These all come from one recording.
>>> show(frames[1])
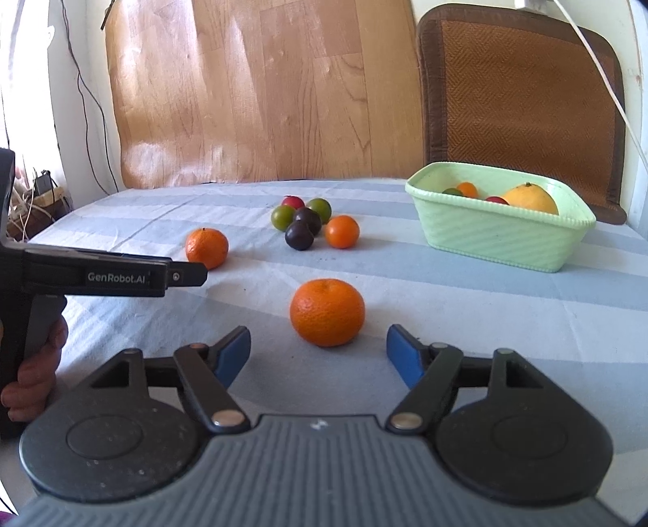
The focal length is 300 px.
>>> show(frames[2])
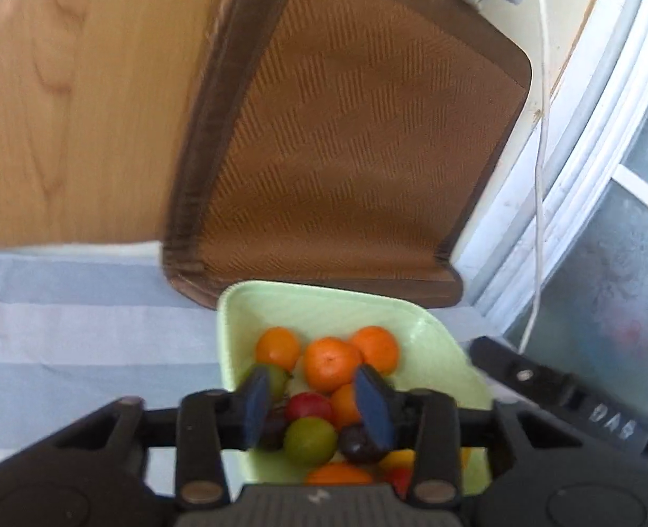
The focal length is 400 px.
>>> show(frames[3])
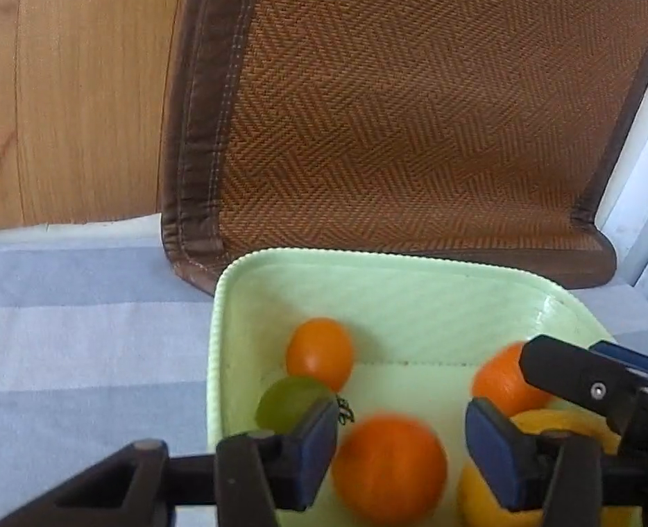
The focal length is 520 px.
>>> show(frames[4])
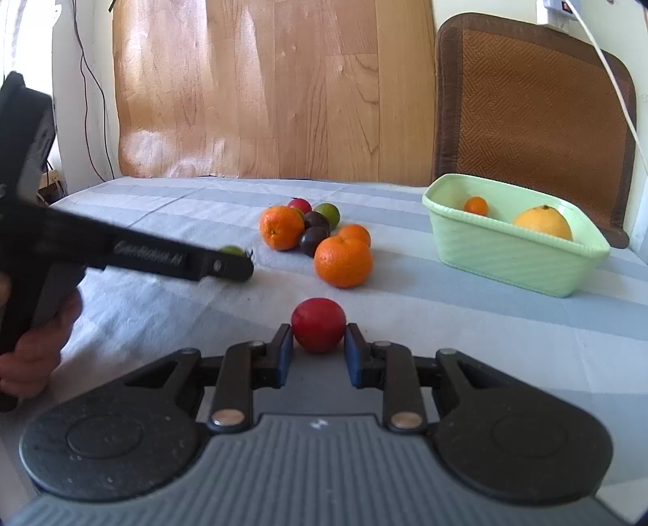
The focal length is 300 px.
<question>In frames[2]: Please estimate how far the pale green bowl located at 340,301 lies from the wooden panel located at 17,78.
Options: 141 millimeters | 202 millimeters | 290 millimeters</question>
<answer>290 millimeters</answer>
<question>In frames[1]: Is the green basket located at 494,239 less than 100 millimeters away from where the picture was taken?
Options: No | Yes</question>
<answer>No</answer>
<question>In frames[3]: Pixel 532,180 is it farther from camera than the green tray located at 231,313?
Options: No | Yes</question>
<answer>Yes</answer>
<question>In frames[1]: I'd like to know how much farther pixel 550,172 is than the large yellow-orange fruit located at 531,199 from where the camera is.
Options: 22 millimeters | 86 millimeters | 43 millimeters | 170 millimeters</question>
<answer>170 millimeters</answer>
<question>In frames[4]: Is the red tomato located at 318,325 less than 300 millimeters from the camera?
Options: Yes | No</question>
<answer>Yes</answer>
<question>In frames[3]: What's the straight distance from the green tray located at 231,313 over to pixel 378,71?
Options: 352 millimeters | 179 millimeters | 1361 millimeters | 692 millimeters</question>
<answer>179 millimeters</answer>
